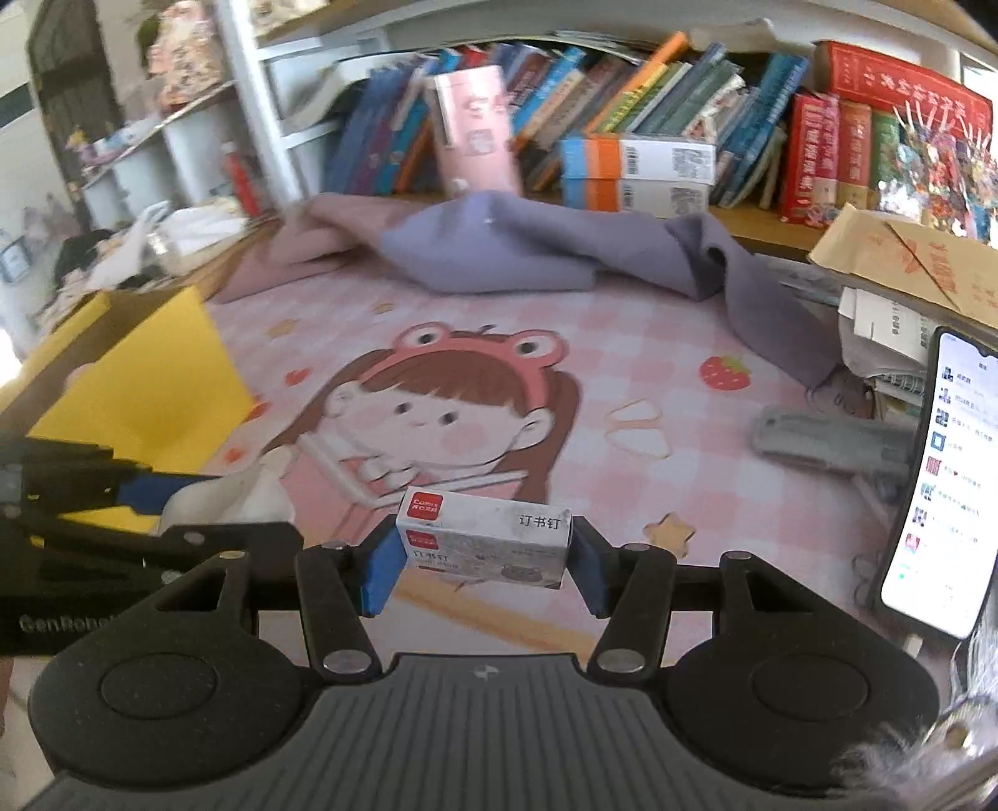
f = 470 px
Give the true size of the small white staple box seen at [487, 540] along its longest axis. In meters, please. 0.049m end to end.
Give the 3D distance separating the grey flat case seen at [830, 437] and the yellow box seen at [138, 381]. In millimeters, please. About 431mm apart.
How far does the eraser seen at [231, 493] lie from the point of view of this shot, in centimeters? About 15.5cm.
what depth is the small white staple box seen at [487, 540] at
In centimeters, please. It's 12.6cm away.
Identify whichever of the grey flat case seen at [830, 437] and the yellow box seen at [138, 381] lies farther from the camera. It would be the yellow box.
